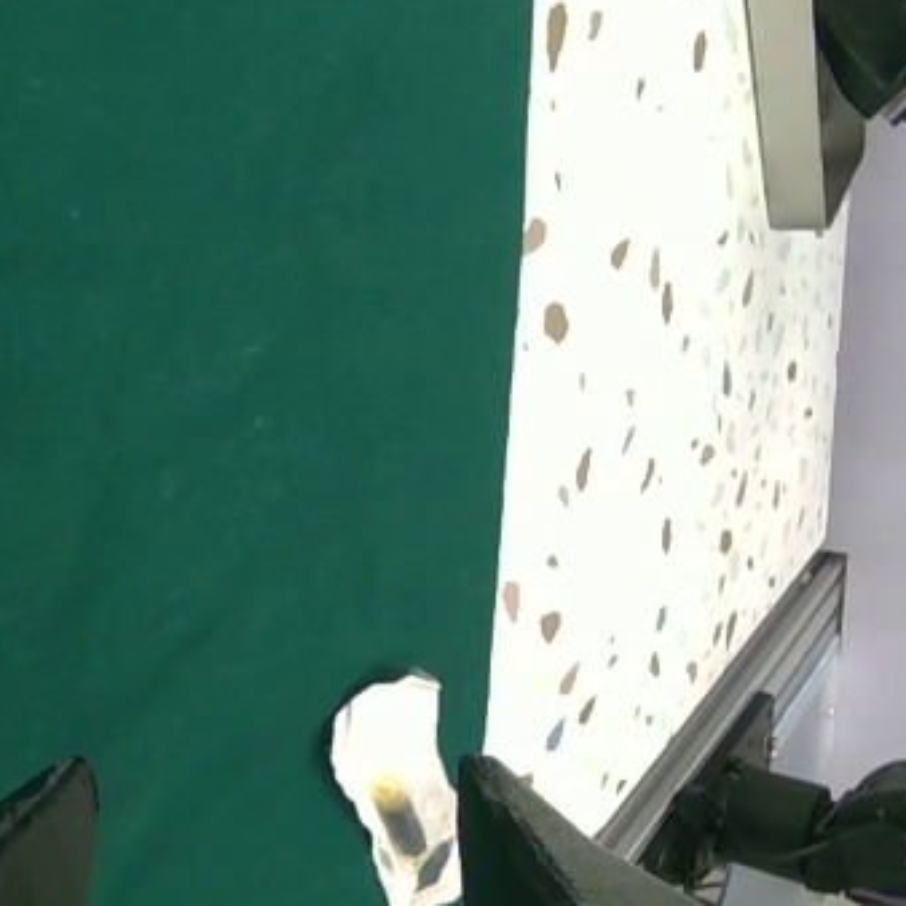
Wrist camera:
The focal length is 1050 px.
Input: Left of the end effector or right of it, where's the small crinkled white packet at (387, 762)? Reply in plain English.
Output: The answer is right.
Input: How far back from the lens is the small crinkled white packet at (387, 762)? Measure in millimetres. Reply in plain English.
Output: 352 mm from the camera.
